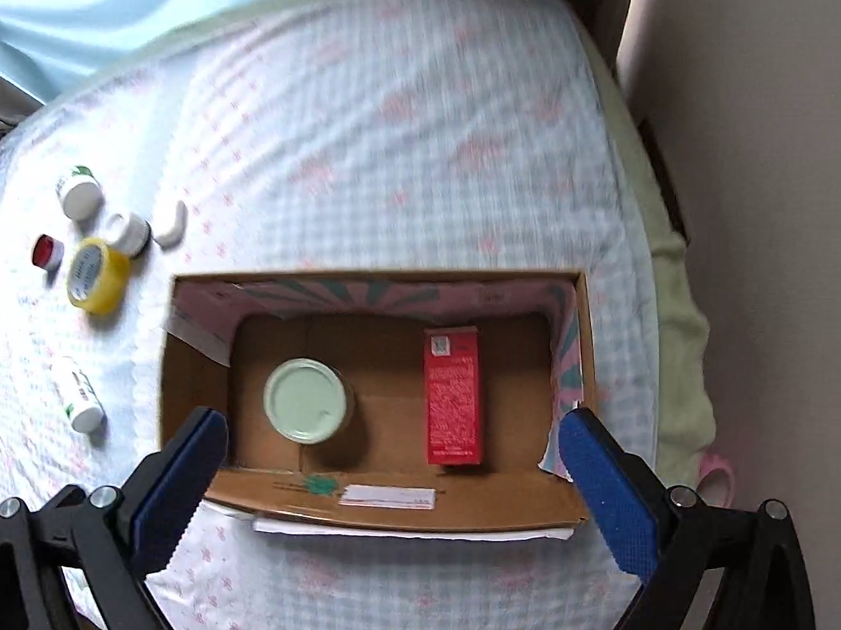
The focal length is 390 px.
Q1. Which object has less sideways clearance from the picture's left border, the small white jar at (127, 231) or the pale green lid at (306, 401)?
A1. The small white jar

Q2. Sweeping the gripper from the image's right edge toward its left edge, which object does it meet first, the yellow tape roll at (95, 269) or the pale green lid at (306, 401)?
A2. The pale green lid

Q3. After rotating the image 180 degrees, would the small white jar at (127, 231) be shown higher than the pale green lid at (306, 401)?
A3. No

